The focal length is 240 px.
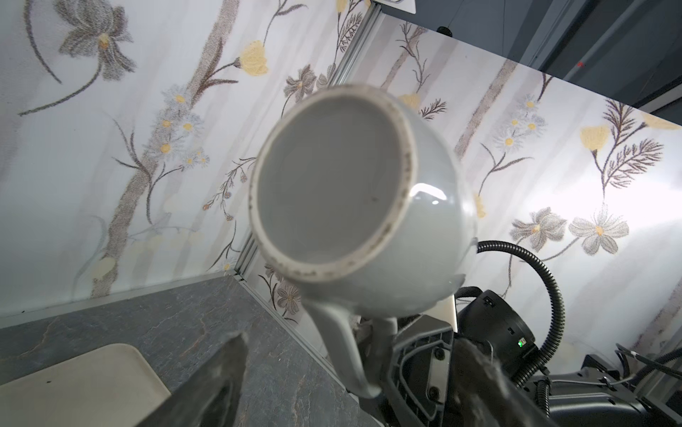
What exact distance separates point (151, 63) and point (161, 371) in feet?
1.674

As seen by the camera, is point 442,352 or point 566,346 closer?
point 442,352

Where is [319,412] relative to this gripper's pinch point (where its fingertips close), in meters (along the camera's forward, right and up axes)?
(0.448, -0.066, -0.379)

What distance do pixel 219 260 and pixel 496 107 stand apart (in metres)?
0.935

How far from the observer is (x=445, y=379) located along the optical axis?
0.489ft

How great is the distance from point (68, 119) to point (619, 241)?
1.093m

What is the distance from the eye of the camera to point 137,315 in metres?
0.500

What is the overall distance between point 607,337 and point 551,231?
0.835ft

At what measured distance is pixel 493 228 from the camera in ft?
2.096

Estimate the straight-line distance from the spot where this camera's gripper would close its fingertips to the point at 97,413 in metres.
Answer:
0.494

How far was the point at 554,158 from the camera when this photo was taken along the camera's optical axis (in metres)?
0.602

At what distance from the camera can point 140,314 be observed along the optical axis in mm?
506

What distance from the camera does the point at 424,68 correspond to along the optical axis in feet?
2.334

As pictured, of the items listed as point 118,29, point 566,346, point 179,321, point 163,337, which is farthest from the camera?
point 566,346

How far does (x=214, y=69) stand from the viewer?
19.26 inches

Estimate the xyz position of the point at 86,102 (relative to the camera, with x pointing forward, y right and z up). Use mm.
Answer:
(365, -403, 155)

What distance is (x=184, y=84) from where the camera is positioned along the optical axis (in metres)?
0.460

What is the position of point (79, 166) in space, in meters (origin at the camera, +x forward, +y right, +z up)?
(0.392, -0.445, 0.068)

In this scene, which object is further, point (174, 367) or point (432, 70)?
point (432, 70)

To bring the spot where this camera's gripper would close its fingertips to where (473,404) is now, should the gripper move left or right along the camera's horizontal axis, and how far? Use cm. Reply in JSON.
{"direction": "right", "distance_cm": 3.8}

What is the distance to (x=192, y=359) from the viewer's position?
485 mm

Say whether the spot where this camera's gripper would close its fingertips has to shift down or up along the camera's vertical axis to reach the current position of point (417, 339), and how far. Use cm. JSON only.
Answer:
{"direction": "down", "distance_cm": 1.9}

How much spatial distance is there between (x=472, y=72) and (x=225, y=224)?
32.83 inches

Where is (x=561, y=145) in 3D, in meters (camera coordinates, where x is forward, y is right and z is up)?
(0.599, 0.534, 0.154)

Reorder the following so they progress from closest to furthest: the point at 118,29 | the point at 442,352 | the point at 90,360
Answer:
the point at 442,352
the point at 118,29
the point at 90,360

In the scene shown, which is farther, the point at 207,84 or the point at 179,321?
the point at 179,321

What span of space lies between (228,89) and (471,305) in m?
0.602
